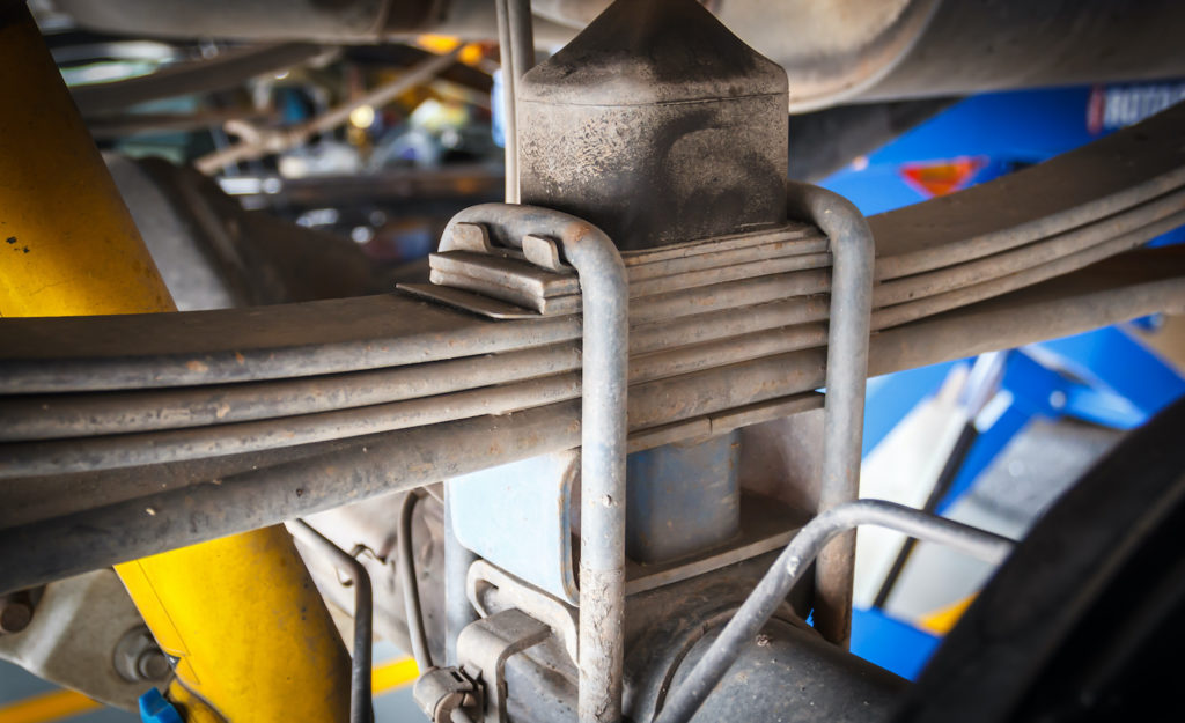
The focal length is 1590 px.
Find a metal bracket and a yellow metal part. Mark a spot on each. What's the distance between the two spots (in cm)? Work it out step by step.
Metal bracket: at (523, 600), depth ≈ 68.4 cm
Yellow metal part: at (243, 629), depth ≈ 72.5 cm
Gap in the image plane ≈ 13.1 cm
Depth gap = 72.5 − 68.4 = 4.1 cm
Total distance = √(gap in the image plane² + depth gap²) = √(13.1² + 4.1²) = 13.7 cm
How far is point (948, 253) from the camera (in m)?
0.721
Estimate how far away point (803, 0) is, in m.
1.064
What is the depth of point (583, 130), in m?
0.647
